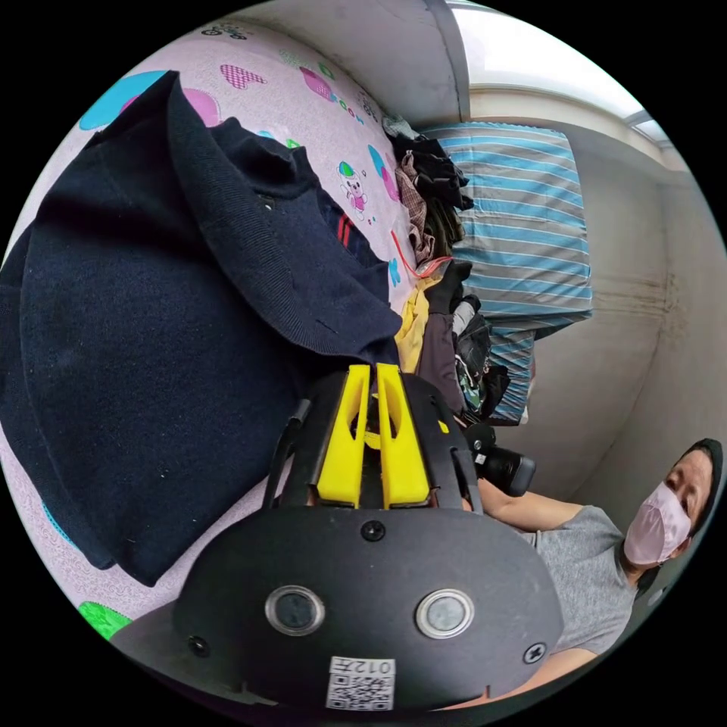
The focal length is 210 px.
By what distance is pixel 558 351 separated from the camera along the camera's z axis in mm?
1932

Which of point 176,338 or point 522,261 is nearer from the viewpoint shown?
point 176,338

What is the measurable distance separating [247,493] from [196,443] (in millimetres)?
90

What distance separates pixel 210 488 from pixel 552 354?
3.009m

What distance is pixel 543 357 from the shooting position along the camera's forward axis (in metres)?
2.041

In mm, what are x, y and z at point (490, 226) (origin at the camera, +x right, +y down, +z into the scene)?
(791, -913, 1057)

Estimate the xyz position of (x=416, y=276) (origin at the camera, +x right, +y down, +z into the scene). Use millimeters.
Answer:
(216, -403, 872)

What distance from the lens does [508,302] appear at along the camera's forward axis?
1.284 metres

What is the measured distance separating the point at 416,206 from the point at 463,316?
718 millimetres

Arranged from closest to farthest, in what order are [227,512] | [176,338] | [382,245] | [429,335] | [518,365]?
[176,338], [227,512], [382,245], [429,335], [518,365]

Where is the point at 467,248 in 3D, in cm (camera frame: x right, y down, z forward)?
(65.9, -79.4, 118.3)

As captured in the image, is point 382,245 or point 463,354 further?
point 463,354

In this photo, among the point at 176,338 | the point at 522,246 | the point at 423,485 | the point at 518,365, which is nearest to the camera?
the point at 423,485

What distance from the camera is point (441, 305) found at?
2.805 feet

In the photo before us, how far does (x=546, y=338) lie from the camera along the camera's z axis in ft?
6.313

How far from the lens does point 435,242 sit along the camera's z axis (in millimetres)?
915

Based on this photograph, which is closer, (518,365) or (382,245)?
(382,245)

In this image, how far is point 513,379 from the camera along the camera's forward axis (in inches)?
66.94

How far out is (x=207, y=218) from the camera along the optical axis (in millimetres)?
129

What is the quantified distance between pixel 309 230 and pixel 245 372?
0.827ft

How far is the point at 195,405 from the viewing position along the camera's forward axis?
0.152m

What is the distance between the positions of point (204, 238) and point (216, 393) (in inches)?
5.75

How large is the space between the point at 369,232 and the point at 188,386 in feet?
1.807
